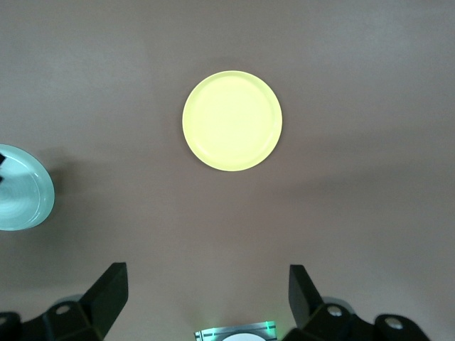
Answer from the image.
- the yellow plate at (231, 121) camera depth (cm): 52
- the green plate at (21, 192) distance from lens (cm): 50
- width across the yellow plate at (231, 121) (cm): 19
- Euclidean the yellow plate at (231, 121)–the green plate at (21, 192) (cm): 41
